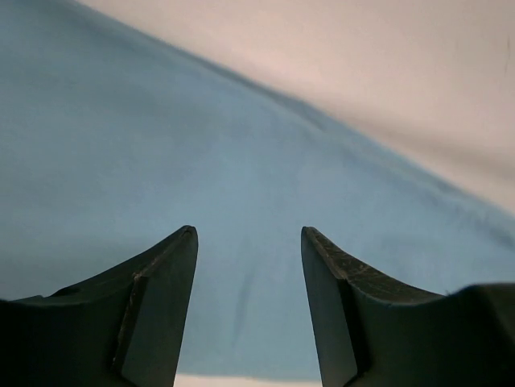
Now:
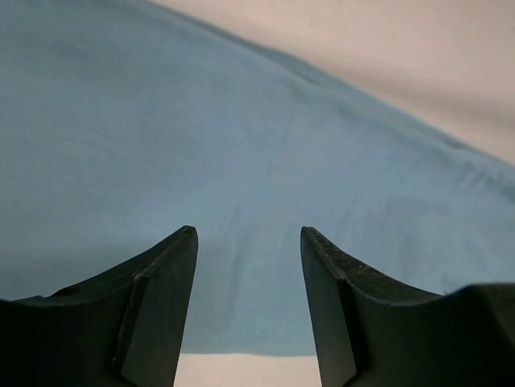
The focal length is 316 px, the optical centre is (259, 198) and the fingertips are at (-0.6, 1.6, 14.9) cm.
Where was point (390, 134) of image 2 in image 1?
[387, 176]
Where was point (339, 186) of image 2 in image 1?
[337, 221]
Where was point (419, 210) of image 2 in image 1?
[411, 248]
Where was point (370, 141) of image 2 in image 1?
[368, 182]
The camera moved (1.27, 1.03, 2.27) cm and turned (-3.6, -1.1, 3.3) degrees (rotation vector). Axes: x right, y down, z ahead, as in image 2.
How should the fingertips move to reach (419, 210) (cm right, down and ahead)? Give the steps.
In image 1: (411, 248)
Lens distortion: small
Corrected for the turn = (411, 248) rotated by (3.6, 1.1, -3.3) degrees = (420, 219)
Disparity in y = 219 − 210 = 9 px, too small to triangulate
Estimated depth ≈ 32.1 cm
Right of the camera ≈ 16.4 cm
Down from the camera ≈ 1.3 cm
From the fingertips = (right, down, depth) − fingertips = (16.4, 1.3, 32.1) − (-0.6, 1.6, 14.9) = (17.0, -0.3, 17.2) cm
Would closing now pinch that exact spot? no
